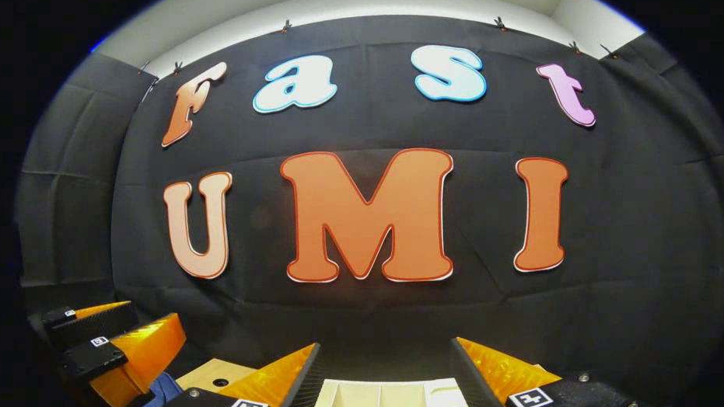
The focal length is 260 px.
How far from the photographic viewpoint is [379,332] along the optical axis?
475mm

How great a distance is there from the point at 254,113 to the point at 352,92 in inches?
9.62

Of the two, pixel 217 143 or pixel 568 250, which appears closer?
pixel 568 250

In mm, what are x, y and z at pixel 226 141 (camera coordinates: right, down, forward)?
(-338, -188, 544)

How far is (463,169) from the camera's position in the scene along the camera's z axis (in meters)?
0.454

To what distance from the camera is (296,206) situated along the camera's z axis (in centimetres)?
48.7

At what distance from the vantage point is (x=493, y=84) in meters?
0.478

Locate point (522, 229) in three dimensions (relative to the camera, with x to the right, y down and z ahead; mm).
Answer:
(329, 49, 431)

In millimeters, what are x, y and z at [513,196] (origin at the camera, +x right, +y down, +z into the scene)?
(305, -27, 438)

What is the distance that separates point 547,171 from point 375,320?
0.532 m

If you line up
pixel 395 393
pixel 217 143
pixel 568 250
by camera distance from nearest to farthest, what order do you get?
1. pixel 395 393
2. pixel 568 250
3. pixel 217 143

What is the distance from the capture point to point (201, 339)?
51.4 centimetres

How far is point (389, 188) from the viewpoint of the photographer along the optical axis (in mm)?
463

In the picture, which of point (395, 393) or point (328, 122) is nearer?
point (395, 393)

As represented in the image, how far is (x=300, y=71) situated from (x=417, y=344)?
80.9 centimetres

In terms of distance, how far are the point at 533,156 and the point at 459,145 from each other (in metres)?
0.176

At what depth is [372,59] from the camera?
527mm

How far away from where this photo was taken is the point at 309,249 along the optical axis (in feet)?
1.584

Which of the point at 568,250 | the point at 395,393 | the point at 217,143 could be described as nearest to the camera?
the point at 395,393

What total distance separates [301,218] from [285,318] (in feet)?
0.905

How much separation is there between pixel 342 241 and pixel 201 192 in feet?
1.300

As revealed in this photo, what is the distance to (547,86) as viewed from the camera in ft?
1.513

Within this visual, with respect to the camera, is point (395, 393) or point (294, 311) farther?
point (294, 311)
